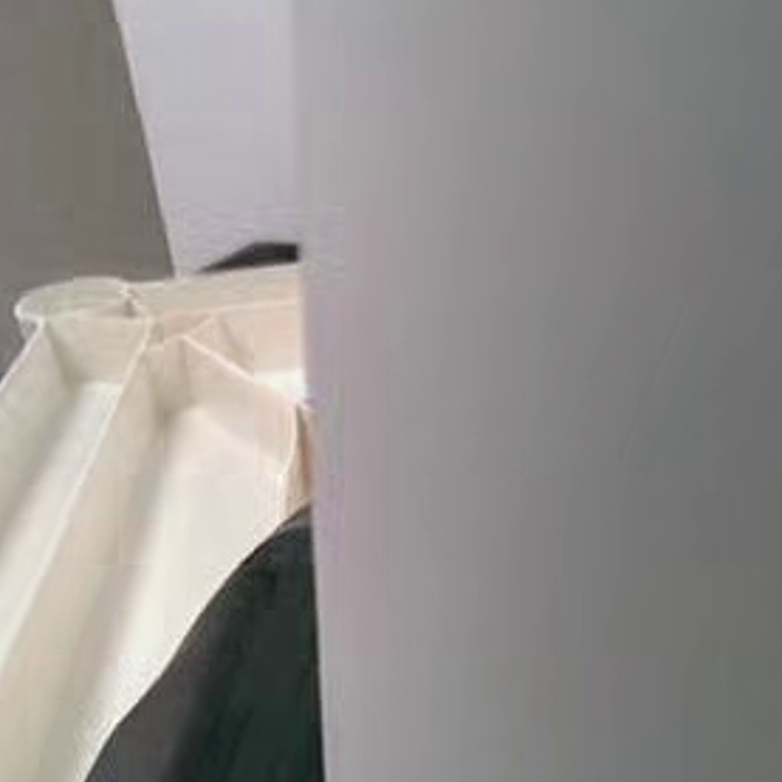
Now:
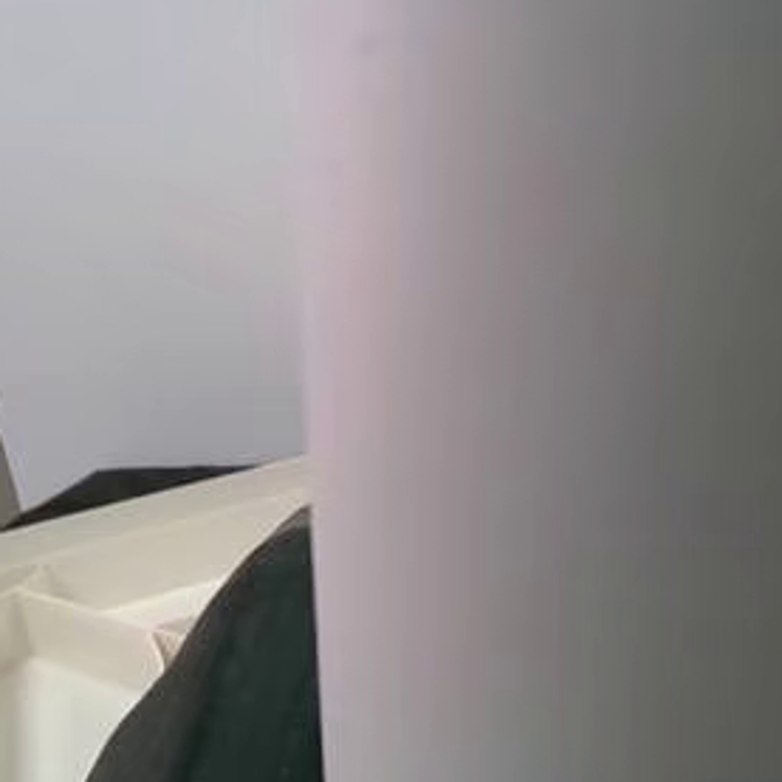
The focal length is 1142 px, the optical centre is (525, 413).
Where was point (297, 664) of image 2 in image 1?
on the gripper
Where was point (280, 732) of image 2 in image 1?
on the gripper
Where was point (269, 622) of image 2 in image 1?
on the gripper
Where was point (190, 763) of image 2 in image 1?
on the gripper
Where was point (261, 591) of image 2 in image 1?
on the gripper
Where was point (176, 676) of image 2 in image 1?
on the gripper
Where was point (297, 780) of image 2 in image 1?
on the gripper
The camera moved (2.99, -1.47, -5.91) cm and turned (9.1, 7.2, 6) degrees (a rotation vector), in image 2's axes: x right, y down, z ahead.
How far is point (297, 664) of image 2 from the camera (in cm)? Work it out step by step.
Same point in image 1: it moves with the camera, so can't triangulate
Depth ≈ 6.6 cm
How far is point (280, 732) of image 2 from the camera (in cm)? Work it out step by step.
Same point in image 1: it moves with the camera, so can't triangulate
Depth ≈ 6.1 cm
